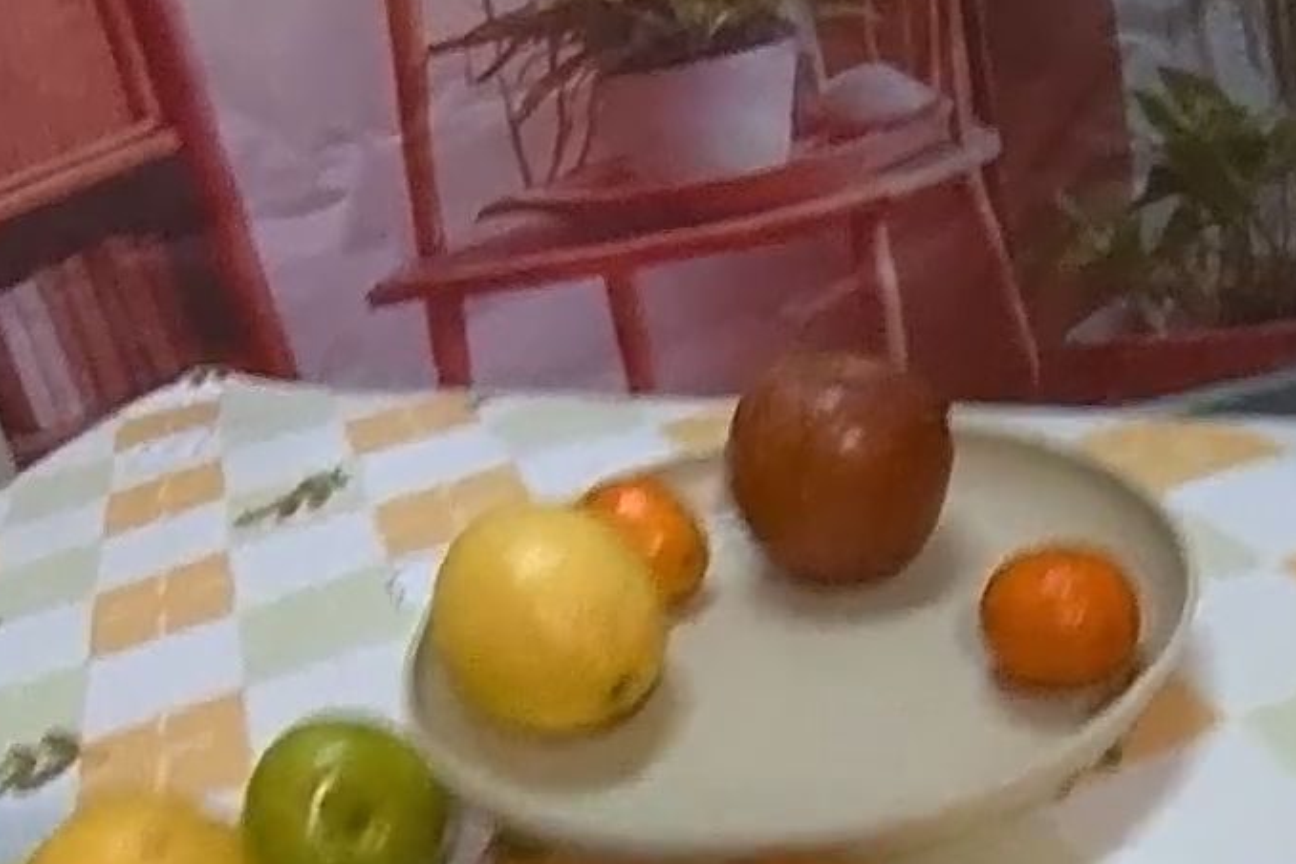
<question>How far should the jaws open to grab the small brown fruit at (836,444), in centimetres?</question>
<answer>5.8 centimetres</answer>
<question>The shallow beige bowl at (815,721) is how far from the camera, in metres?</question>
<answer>0.339 metres</answer>
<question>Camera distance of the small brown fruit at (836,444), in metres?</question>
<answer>0.358 metres</answer>
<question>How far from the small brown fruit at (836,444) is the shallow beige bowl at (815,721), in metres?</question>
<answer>0.072 metres</answer>
